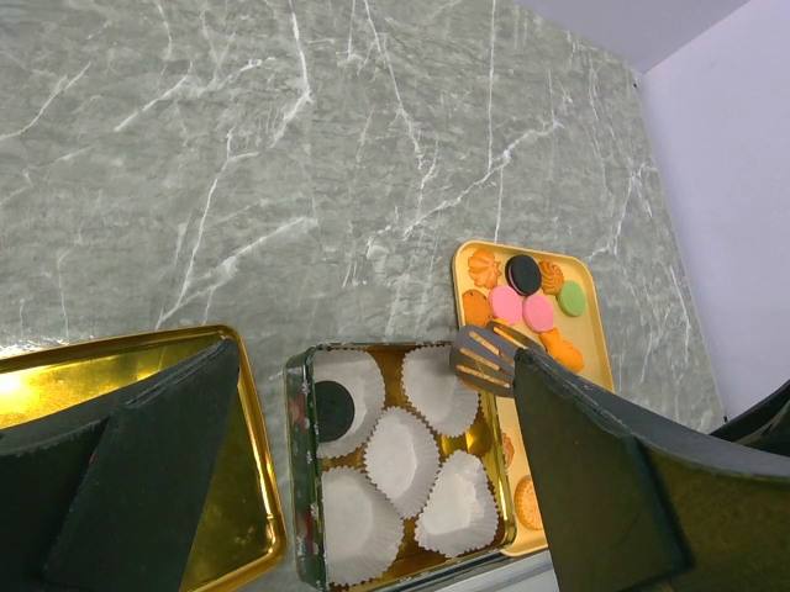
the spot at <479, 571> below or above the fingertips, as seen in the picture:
Below.
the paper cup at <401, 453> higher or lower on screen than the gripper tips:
Lower.
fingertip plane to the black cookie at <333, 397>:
10.0 cm.
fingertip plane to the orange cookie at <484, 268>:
27.5 cm.
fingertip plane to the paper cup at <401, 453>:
7.3 cm.
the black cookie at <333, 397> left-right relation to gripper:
Left.
